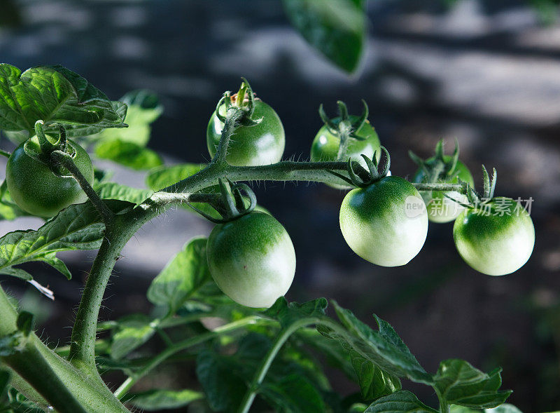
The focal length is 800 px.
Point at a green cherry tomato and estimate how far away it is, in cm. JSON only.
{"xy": [252, 259], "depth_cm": 25.4}
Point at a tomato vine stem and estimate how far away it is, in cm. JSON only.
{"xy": [156, 208], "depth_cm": 24.6}
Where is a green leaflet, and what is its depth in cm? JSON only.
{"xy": [377, 346], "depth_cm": 23.3}
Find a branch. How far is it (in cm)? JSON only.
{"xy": [83, 184], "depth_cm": 24.4}
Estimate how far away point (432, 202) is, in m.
0.320
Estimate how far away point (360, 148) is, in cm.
31.0
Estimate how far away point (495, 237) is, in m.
0.285
